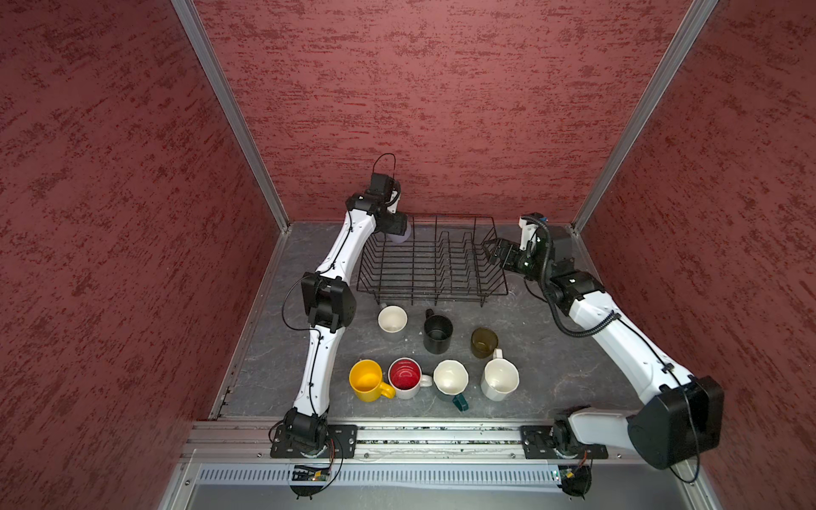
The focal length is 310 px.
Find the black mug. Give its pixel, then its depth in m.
(437, 329), 0.913 m
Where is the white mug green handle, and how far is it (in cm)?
(451, 377), 82.5 cm
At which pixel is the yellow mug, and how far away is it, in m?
(366, 376), 0.840 m
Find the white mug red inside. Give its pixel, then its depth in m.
(406, 375), 0.856 m
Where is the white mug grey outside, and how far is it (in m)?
(391, 318), 0.909 m
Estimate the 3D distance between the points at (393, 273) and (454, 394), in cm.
47.2
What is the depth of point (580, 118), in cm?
94.2
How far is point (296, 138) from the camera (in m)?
0.990
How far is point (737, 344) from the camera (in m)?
0.650
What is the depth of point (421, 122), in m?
0.939
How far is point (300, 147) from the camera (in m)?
1.014
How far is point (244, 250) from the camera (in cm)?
100.0
